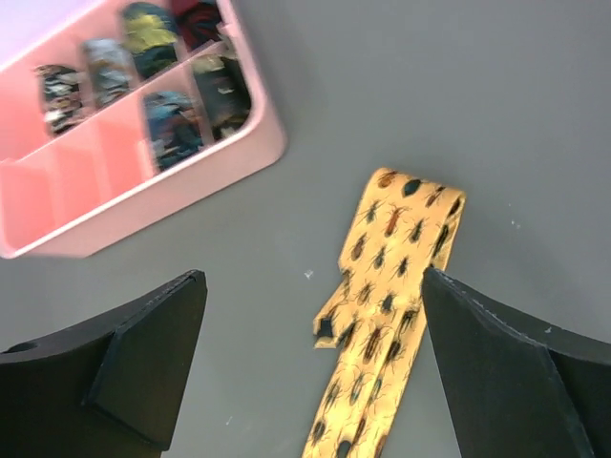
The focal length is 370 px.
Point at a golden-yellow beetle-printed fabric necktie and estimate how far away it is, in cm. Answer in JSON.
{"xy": [406, 221], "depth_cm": 29.1}
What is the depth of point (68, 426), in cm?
6.9
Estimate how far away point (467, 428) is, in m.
0.10
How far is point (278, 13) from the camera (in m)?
0.42
